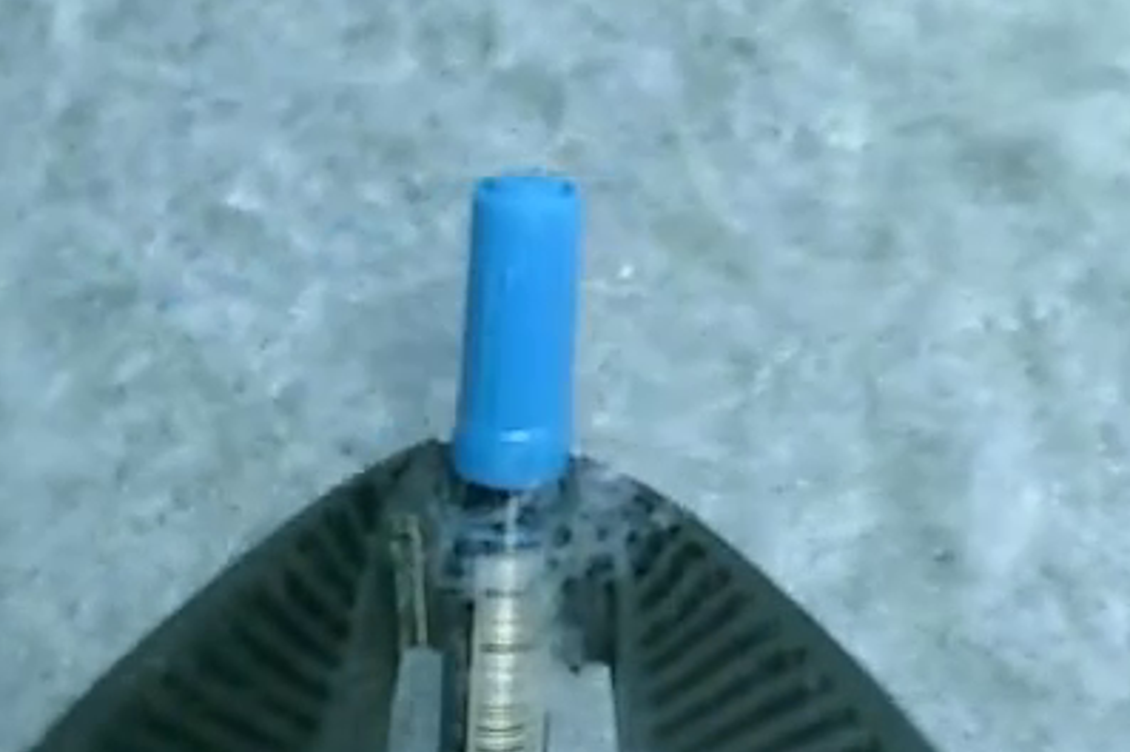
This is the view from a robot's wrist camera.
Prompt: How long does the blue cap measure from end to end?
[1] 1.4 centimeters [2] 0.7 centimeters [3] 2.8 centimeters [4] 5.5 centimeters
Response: [3]

